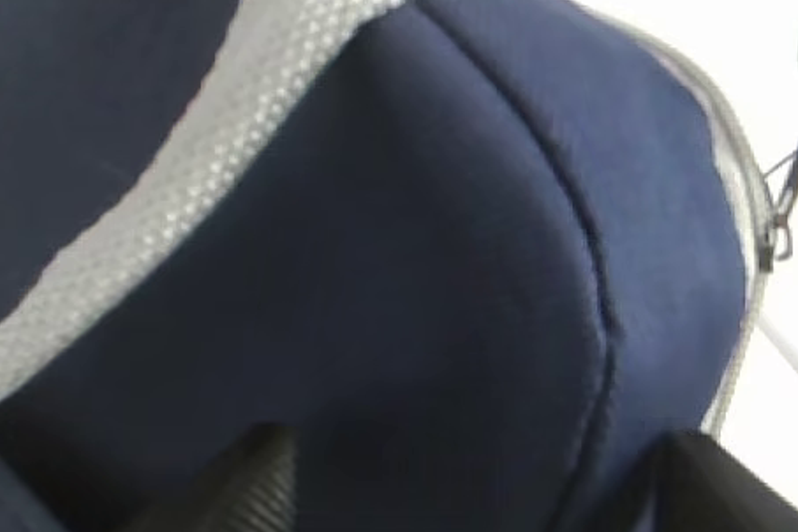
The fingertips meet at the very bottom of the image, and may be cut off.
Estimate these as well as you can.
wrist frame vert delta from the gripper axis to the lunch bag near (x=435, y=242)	4 cm up
